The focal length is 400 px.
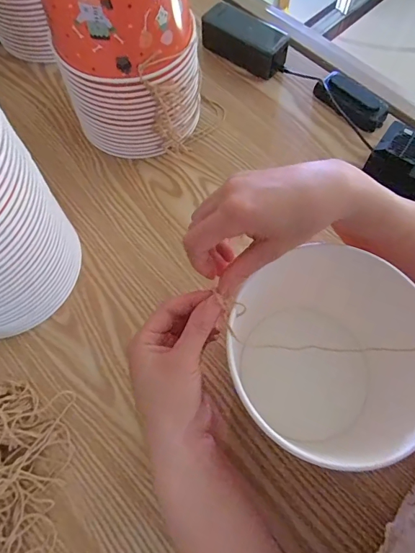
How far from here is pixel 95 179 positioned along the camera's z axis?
51.6 cm

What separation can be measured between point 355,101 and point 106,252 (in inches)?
15.74

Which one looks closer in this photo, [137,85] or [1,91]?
[137,85]

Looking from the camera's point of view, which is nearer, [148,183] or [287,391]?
[287,391]

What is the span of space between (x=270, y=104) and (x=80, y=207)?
12.01 inches

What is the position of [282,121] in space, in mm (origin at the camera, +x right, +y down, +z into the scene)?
(107, -224, 549)

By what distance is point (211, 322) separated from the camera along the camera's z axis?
1.001 feet

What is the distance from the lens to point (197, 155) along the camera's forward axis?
52.8cm

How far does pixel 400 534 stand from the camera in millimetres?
328

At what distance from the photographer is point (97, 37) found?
0.36m

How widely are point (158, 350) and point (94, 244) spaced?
214mm

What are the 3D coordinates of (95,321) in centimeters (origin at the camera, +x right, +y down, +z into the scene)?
(-12.1, 4.6, 45.2)

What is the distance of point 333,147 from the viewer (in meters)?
0.53

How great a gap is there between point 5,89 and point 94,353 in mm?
414

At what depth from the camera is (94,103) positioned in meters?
0.46

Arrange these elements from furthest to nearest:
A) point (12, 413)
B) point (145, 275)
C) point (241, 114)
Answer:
point (241, 114)
point (145, 275)
point (12, 413)

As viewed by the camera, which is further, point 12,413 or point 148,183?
point 148,183

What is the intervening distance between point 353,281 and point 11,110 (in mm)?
514

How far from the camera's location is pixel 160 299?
45.8cm

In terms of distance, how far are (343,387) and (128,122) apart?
1.268 ft

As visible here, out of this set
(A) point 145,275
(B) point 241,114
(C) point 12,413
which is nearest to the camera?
(C) point 12,413

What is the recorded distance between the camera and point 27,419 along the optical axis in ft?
1.32

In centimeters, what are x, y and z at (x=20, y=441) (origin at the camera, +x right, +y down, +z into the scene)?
(-16.9, 14.7, 39.4)
